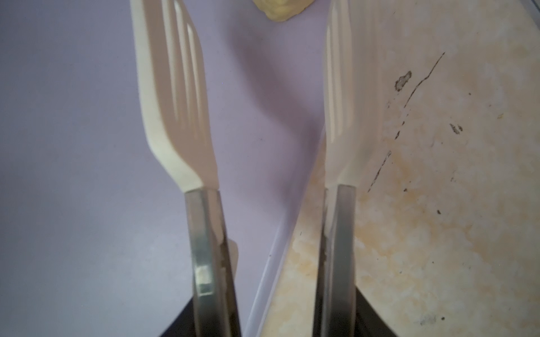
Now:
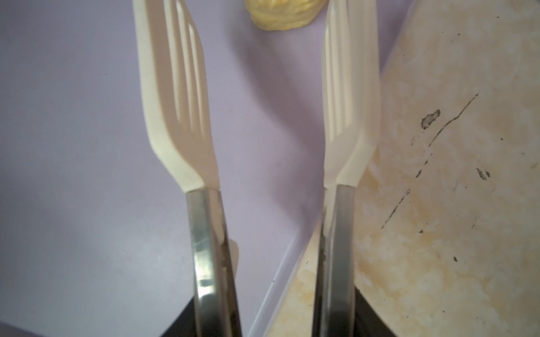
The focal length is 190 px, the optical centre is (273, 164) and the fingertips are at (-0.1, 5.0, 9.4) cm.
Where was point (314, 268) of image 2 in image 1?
[307, 239]
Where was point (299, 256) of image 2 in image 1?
[291, 229]
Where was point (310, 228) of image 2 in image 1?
[298, 203]
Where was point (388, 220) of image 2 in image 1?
[373, 183]
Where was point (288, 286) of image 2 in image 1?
[284, 259]
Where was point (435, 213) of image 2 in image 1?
[416, 171]
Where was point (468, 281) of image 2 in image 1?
[453, 231]
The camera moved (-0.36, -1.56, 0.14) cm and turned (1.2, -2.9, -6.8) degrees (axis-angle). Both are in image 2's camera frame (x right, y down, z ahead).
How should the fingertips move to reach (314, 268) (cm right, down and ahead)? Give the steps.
In image 1: (307, 239)
Lens distortion: small
With the camera's turn undone = (307, 239) rotated by (-1.2, 2.9, 6.8) degrees = (308, 249)
Disparity in y = 249 - 268 = -19 px
Pixels from centre = 249 - 164 = 85 px
Depth = (focal length * move down - pixels from centre * move ahead) / disparity = (190 * (-1.56) - 85 * 0.14) / (-19) = (-296.4 - 11.9) / (-19) = -308.3 / (-19) = 16.2 cm
Right of the camera ≈ 3.4 cm
Down from the camera ≈ 8.4 cm
From the fingertips = (right, down, depth) - fingertips = (3.4, 8.4, 16.2) - (-0.1, 5.0, 9.4) = (3.5, 3.4, 6.8) cm
Between the fingers? no
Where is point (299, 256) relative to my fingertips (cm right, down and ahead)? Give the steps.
In image 1: (291, 229)
Lens distortion: small, but non-square pixels can throw off triangulation
Estimated depth ≈ 15.3 cm
Right of the camera ≈ 2.1 cm
Down from the camera ≈ 7.0 cm
From the fingertips = (right, down, depth) - fingertips = (2.1, 7.0, 15.3) - (-0.1, 5.0, 9.4) = (2.2, 2.0, 5.9) cm
Between the fingers? no
